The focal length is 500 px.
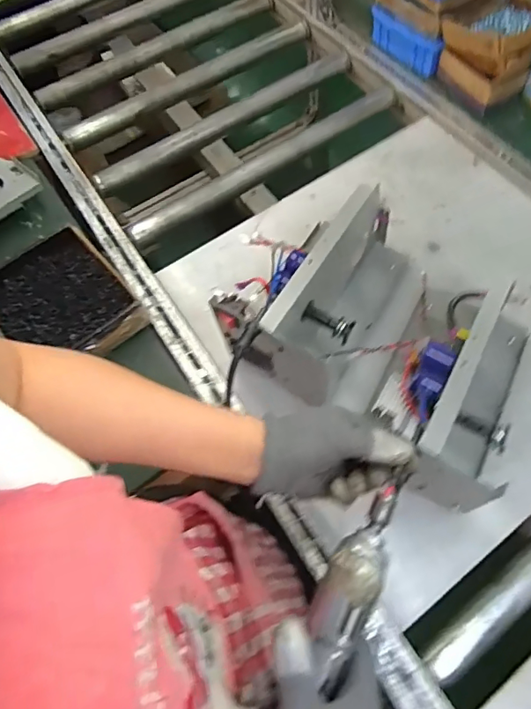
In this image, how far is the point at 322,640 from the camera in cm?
38.0

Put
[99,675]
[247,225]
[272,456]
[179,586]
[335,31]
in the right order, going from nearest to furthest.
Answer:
[99,675]
[179,586]
[272,456]
[247,225]
[335,31]

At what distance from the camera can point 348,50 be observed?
3.362 ft

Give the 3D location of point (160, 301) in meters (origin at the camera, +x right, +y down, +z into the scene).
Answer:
(-0.160, -0.086, 0.786)

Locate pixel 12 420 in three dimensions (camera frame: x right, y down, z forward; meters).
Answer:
(-0.126, 0.031, 0.268)

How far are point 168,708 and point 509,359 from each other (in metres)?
0.587

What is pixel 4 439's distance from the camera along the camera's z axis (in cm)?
25.6

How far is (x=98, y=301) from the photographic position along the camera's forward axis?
73.6 cm

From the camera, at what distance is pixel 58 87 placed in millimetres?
1052

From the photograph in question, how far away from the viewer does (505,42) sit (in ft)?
2.563

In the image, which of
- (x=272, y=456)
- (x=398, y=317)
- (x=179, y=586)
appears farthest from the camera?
(x=398, y=317)

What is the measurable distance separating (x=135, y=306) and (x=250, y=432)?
366mm

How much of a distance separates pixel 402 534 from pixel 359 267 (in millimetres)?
367

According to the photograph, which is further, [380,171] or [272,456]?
[380,171]

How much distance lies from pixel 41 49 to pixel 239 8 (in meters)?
0.458

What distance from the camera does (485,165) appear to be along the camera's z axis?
822 millimetres

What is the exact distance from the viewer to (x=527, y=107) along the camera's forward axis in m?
0.867

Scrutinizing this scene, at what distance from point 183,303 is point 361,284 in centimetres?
27.6

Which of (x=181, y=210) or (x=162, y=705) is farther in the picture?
(x=181, y=210)

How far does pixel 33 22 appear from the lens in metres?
1.152

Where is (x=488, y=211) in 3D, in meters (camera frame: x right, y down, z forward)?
(0.366, -0.235, 0.783)

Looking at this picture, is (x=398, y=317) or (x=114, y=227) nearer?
(x=398, y=317)

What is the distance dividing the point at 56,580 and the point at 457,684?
0.525 meters
